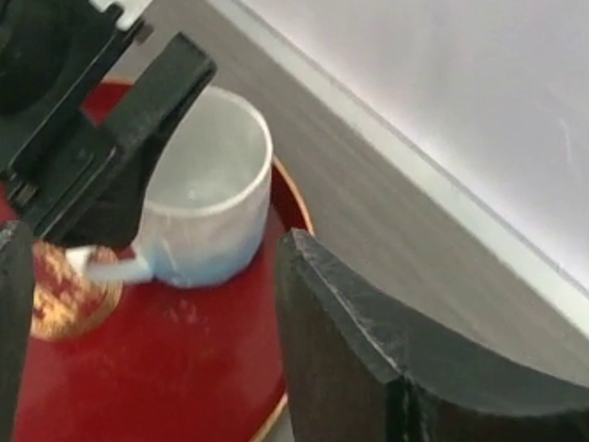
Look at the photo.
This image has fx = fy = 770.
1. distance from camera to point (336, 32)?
It's roughly 21.8 inches from the lens.
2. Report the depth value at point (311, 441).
About 4.6 inches from the camera.
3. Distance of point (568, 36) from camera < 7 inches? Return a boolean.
false
